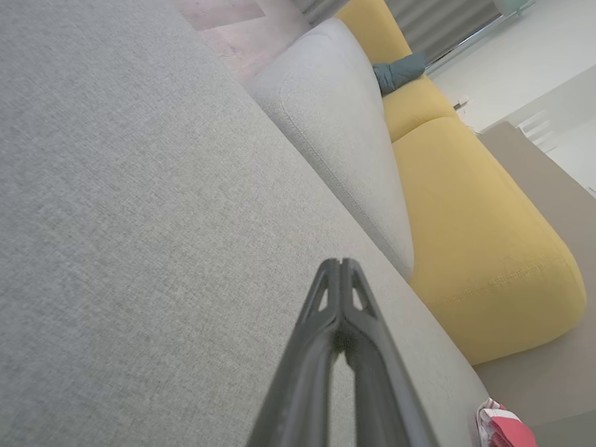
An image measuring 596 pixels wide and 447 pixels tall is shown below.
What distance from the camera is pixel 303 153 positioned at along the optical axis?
2.066ft

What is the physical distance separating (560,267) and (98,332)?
33.28 inches

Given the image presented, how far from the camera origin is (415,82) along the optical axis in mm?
2142

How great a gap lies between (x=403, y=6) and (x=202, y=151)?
3.71 m

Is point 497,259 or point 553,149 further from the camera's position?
point 553,149

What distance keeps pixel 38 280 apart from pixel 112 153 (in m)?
0.09

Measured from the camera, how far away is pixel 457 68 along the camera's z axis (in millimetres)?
2769

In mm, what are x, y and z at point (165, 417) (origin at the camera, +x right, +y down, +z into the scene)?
(-63, 93, 157)

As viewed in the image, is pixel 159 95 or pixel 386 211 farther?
pixel 386 211

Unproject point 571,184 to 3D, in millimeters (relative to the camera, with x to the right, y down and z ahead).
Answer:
(1023, -151, 1097)

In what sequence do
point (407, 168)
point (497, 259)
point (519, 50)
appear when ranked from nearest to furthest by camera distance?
1. point (497, 259)
2. point (407, 168)
3. point (519, 50)

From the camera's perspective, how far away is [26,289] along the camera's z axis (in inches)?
5.60

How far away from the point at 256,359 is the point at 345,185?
0.50m

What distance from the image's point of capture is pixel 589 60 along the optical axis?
1.55 metres

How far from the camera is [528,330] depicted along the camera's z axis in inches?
28.88

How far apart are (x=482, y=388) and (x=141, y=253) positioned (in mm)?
769

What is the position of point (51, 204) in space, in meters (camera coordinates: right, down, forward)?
(-0.116, -0.009, 0.165)

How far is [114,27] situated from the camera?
271mm

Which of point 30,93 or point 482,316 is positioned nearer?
point 30,93

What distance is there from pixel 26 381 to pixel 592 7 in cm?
314.9

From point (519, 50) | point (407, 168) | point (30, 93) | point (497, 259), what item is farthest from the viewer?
point (519, 50)

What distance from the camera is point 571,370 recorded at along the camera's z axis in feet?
2.28

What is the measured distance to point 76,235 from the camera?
0.547 ft
